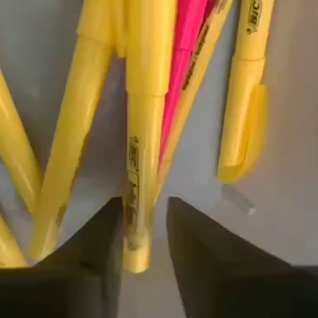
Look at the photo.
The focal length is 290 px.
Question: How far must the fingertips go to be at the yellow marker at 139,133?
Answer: 35 millimeters.

